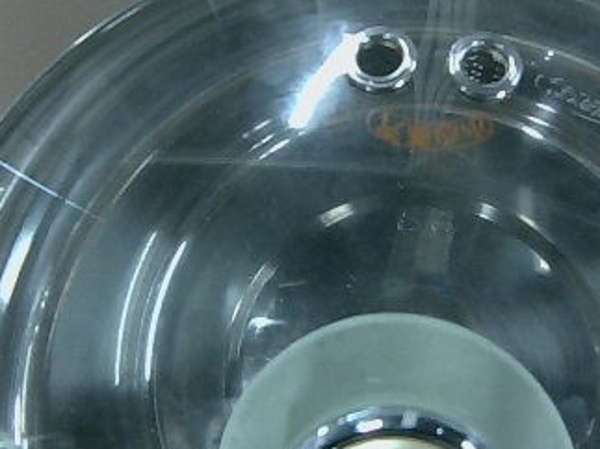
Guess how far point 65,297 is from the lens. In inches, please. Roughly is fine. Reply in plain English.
In this image, the depth of point 65,297 is roughly 9 inches.

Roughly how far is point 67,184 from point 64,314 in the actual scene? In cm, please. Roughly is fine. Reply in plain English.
The direct distance between point 67,184 and point 64,314 works out to 4 centimetres.

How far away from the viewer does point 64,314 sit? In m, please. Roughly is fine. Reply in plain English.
In this image, the depth of point 64,314 is roughly 0.23 metres.

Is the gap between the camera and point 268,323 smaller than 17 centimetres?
No.

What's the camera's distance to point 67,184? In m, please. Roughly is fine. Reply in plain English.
From where the picture was taken, point 67,184 is about 0.22 metres away.

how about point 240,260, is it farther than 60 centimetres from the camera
No.

